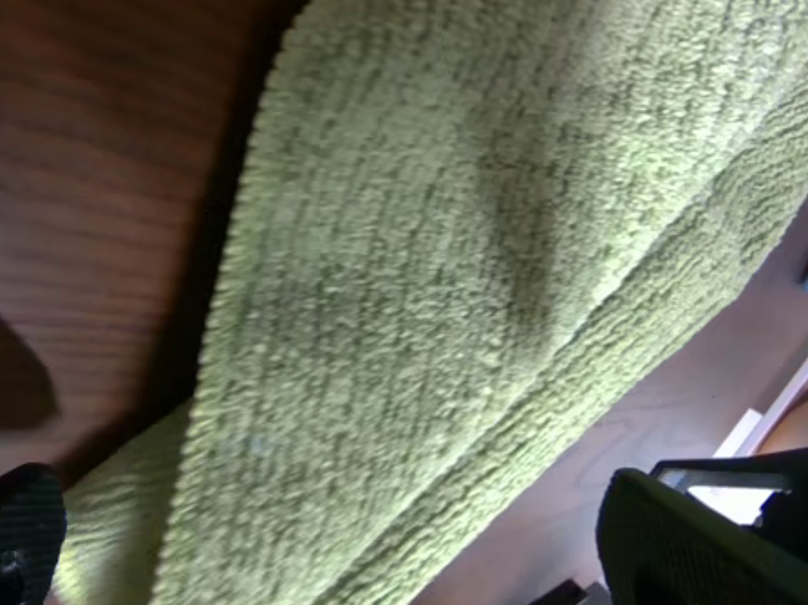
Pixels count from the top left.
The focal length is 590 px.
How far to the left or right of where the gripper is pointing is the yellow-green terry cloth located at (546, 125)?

right: 4.1cm

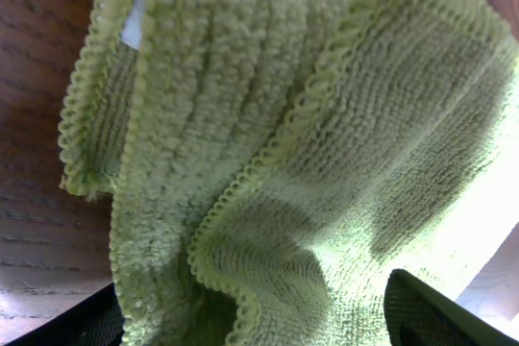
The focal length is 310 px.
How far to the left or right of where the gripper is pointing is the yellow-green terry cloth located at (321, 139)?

right: 1.5cm

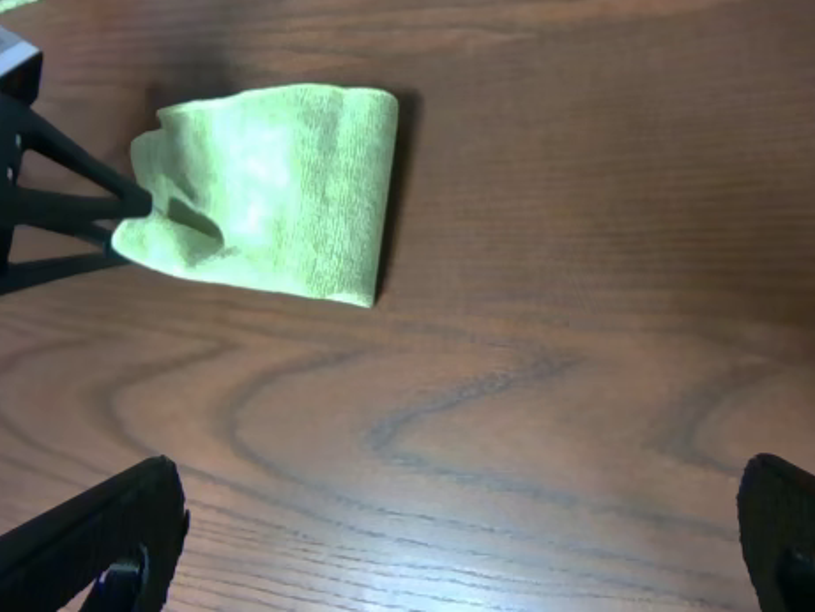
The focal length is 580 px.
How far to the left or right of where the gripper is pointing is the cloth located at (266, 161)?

left: 9.9cm

